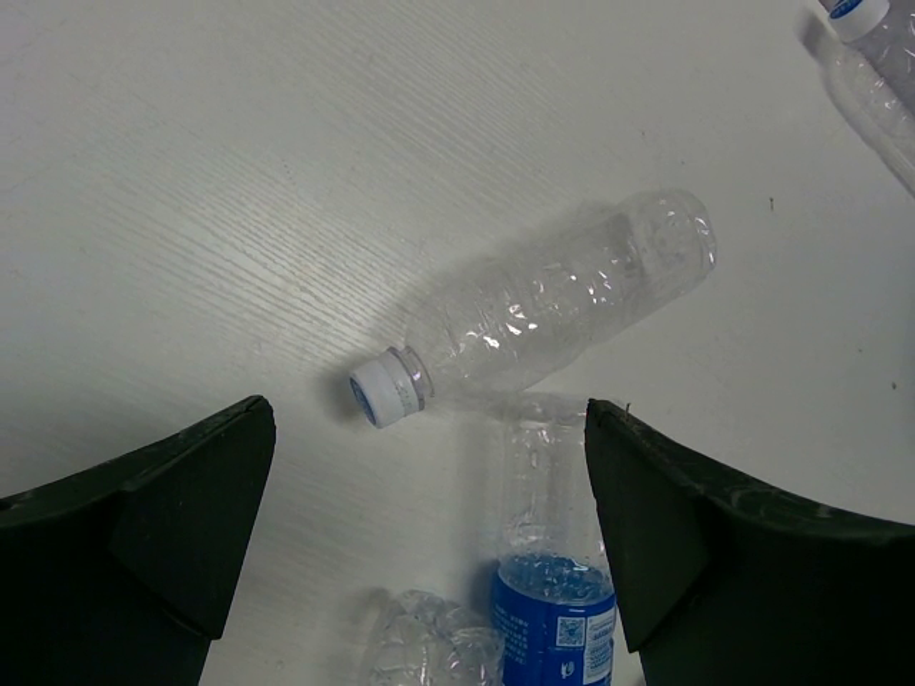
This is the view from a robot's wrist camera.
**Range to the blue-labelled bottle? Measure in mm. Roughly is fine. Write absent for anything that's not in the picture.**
263 mm

